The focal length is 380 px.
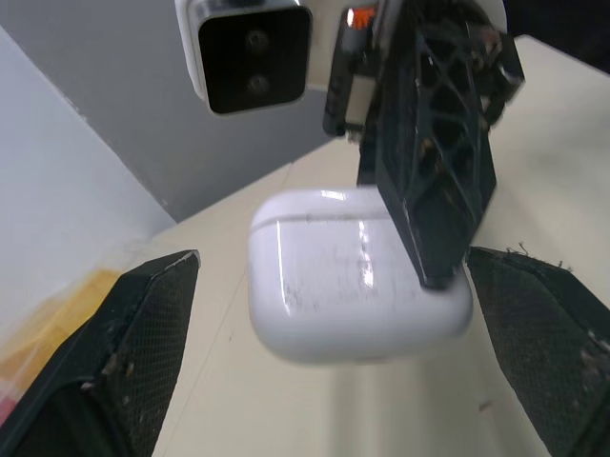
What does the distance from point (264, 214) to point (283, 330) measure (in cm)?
3.0

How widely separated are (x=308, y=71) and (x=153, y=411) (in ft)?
0.410

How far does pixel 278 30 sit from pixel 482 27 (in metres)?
0.064

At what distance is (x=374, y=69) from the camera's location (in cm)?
12.7

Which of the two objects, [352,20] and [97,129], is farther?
[97,129]

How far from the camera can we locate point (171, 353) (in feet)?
0.261

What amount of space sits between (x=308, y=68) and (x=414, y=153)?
73mm

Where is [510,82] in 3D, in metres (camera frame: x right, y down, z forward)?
(0.060, -0.043, 0.108)

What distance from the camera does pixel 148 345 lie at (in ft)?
0.227

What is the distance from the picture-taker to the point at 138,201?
2.802 ft

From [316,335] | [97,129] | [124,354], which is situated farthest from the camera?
[97,129]

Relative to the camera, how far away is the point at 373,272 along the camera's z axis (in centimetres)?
8.6

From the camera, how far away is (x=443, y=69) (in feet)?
0.311

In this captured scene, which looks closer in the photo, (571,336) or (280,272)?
(571,336)

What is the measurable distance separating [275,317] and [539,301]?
54 mm

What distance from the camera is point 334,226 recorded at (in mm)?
92

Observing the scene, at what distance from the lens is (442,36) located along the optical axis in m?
0.101

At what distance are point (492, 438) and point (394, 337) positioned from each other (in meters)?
0.115

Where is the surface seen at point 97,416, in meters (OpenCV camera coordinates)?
(-0.032, 0.029, 0.056)

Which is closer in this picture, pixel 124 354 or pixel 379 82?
pixel 124 354

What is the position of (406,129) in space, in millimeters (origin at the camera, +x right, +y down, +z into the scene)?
(26, -26, 96)

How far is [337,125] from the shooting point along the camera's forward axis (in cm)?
14.6

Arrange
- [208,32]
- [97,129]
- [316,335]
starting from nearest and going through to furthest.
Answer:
[316,335] → [208,32] → [97,129]
